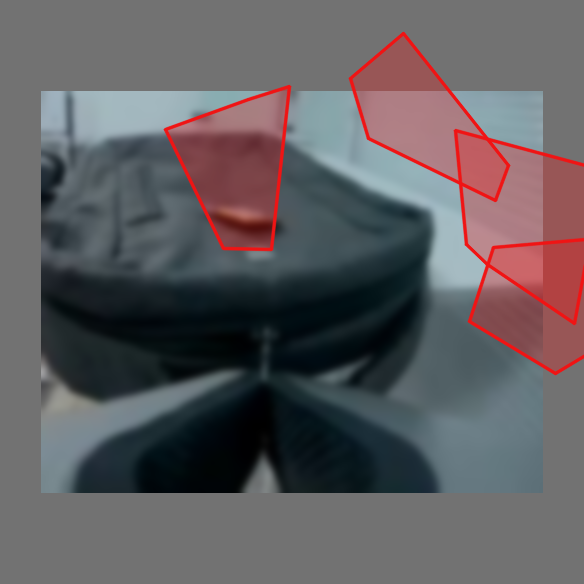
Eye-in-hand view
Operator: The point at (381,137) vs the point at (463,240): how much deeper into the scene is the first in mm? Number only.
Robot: 457
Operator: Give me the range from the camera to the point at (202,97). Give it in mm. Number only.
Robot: 2426
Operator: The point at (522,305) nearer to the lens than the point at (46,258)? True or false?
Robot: false
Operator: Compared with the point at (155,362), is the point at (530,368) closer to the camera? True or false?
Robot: false
